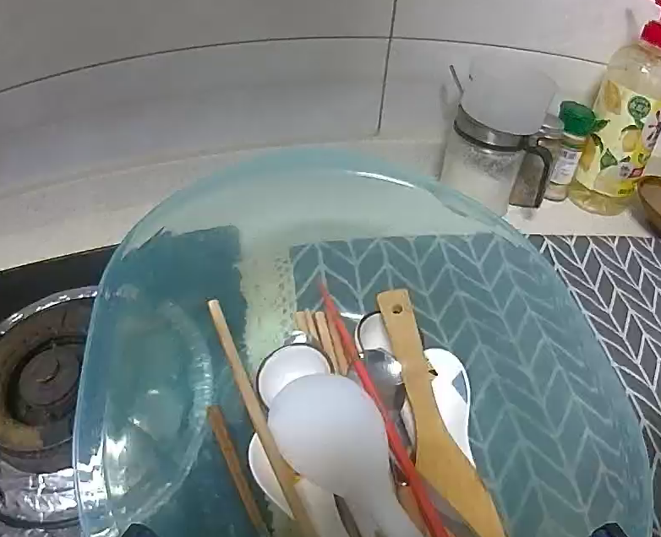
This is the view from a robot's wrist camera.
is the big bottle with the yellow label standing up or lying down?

it's standing upright on the counter.

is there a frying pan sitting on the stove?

no, there's no frying pan on the stove.

quick check: the red chopstick at <392, 441> or the spot at pixel <57, 344> closer to cam?

The red chopstick at <392, 441>

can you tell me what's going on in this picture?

a kitchen counter seen through a clear bluish container or sheet, with a bunch of spoons, chopsticks and a wooden spatula in front, a stove burner on the left, and a few jars and a bottle by the tiled wall.

